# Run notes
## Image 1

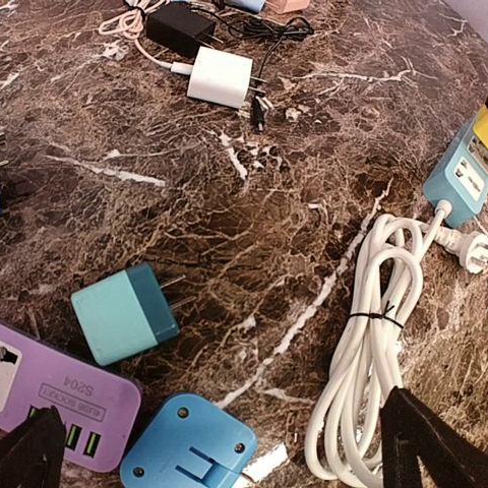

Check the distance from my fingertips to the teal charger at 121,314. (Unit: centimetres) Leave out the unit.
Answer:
8.5
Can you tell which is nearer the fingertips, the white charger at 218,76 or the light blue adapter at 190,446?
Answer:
light blue adapter
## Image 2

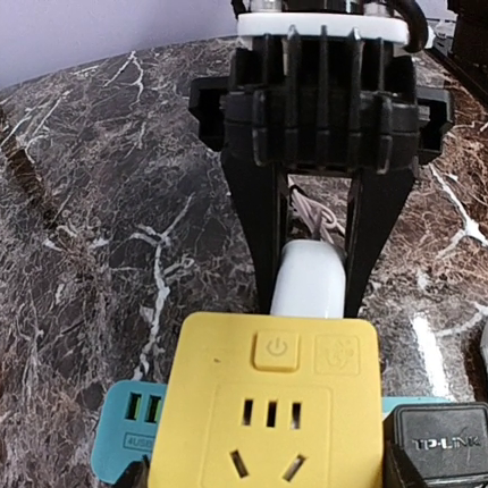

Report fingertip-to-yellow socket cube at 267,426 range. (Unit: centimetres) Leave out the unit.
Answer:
1.6
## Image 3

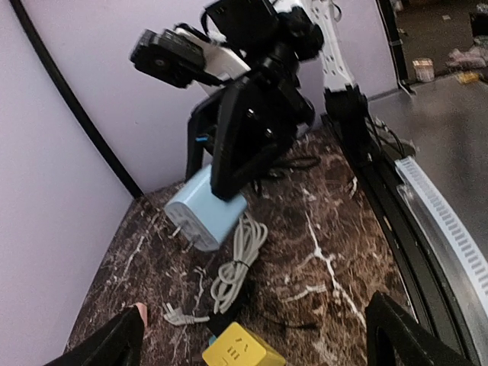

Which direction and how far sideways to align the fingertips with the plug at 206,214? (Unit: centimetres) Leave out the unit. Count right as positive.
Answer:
-2.2
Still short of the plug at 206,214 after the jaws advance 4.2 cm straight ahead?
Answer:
yes
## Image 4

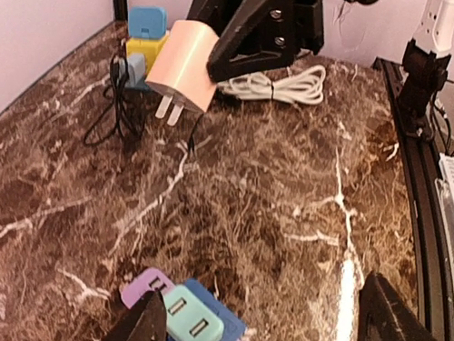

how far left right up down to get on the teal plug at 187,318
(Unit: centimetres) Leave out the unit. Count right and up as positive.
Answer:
(-3.2, -7.1)
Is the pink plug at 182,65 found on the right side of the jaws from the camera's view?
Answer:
no
